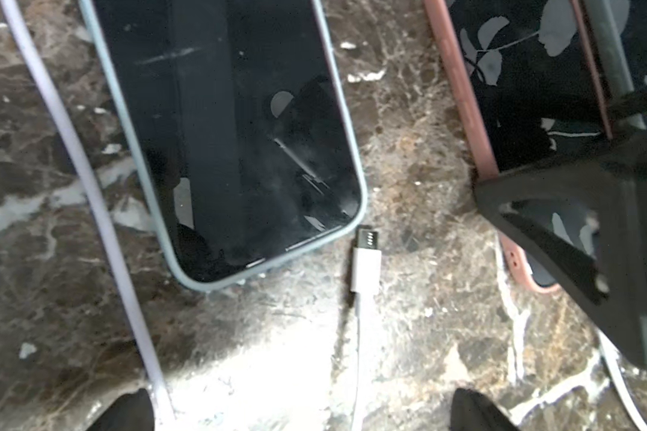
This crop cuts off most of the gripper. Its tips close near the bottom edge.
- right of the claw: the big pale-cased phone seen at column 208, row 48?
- no
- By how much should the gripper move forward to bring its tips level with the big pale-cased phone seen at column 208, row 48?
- 7.5 centimetres
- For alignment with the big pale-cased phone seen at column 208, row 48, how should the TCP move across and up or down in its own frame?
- left by 3.0 centimetres, up by 6.4 centimetres
